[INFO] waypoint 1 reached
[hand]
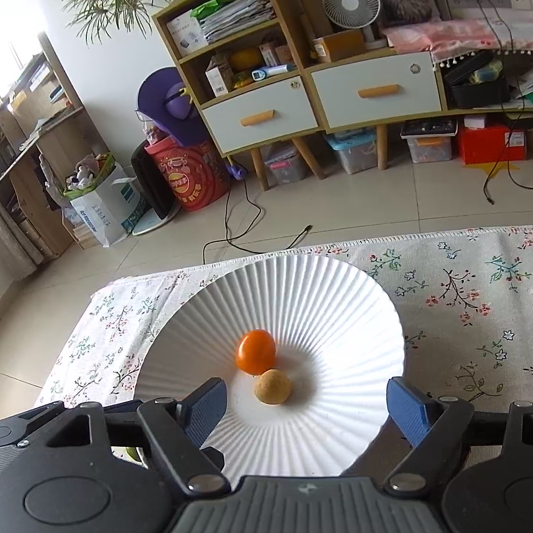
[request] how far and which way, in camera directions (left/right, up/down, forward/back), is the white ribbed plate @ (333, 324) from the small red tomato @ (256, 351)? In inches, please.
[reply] right by 2.2 in, up by 0.8 in, forward by 0.2 in
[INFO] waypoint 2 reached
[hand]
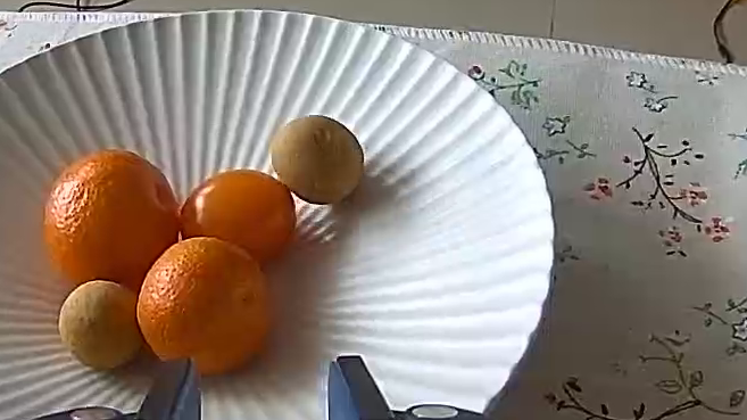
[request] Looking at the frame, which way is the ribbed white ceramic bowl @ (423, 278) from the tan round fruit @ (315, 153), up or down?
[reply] down
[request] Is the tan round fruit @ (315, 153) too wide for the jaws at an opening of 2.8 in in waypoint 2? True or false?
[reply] false
